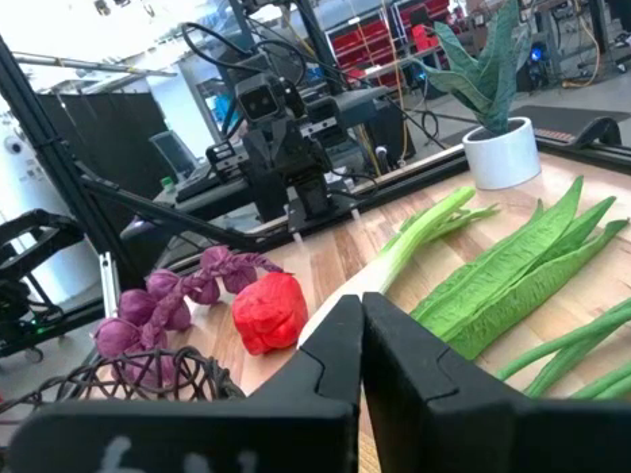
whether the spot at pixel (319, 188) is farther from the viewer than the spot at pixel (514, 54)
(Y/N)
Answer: Y
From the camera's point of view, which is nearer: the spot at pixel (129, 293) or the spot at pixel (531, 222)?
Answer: The spot at pixel (531, 222)
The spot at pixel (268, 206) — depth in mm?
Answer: 1181 millimetres
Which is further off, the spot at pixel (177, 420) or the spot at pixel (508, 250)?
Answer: The spot at pixel (508, 250)
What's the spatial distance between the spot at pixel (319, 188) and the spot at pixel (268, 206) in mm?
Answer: 444 millimetres
